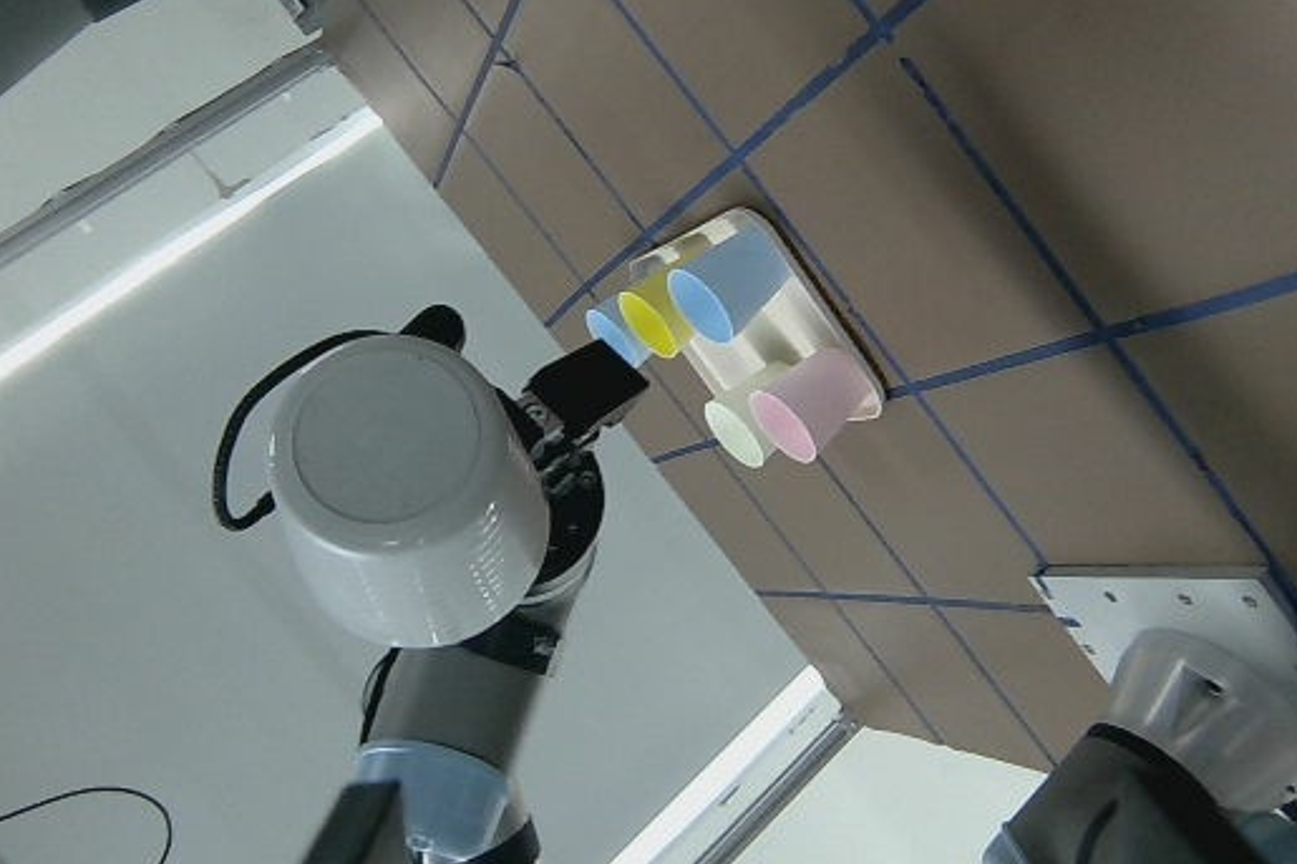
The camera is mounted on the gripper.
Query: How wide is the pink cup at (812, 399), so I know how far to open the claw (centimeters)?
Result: The pink cup at (812, 399) is roughly 6.6 cm across.
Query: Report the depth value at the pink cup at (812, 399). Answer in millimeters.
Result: The pink cup at (812, 399) is at a depth of 978 mm.
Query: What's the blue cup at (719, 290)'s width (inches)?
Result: A gripper closing on the blue cup at (719, 290) needs an opening of about 2.6 in.
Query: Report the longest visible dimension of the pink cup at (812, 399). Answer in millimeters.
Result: The maximum extent of the pink cup at (812, 399) is roughly 101 mm.
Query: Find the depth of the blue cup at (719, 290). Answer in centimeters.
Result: From the lens, the blue cup at (719, 290) is about 94.6 cm away.
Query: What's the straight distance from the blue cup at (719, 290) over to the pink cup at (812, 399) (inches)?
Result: The estimated distance from the pink cup at (812, 399) to the blue cup at (719, 290) is 4.8 in.
